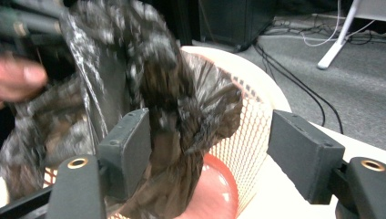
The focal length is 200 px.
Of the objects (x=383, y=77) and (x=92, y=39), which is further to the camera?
(x=383, y=77)

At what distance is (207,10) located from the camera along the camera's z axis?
167.5 centimetres

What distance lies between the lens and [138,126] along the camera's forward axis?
8.3 cm

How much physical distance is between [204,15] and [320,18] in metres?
1.11

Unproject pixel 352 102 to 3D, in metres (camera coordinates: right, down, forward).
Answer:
(1.046, -0.043, 1.282)

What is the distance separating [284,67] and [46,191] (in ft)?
5.82

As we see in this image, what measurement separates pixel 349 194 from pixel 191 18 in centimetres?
188.6

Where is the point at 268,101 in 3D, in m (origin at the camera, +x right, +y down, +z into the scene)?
(0.083, -0.009, 0.215)

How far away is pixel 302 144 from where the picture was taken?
0.249ft

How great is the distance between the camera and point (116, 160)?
68 millimetres

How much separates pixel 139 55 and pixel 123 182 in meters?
0.11

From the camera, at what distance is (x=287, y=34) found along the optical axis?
1923mm

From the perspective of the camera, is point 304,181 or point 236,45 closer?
point 304,181

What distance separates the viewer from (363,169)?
6.0cm

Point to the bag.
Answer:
(167,91)

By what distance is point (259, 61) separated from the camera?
1.71 m

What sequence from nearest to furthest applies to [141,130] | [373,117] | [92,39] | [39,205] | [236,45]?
[39,205], [141,130], [92,39], [373,117], [236,45]

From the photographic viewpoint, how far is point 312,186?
0.07 metres
